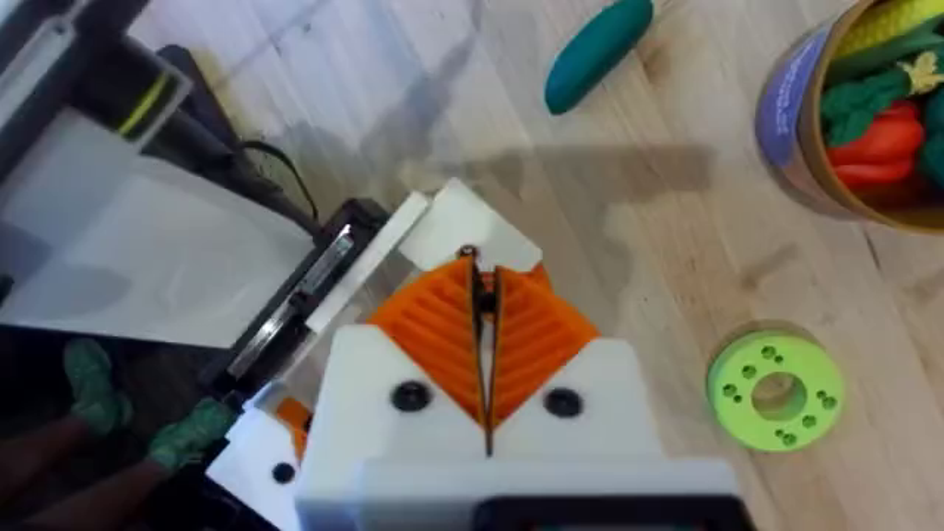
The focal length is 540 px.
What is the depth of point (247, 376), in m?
0.231
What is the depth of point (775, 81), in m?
0.343
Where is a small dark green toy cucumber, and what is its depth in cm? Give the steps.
Position in the image: (599, 55)
Edges: (578, 33), (613, 68)
Size in the image = √((613 - 578)² + (68 - 33)²) = 49 px
True size ≈ 3.2 cm
Depth = focal length · true size / size in the image = 540 · 3.2 / 49 = 35.3 cm
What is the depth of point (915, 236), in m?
0.375
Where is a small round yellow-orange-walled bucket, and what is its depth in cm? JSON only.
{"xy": [826, 126], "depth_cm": 30.0}
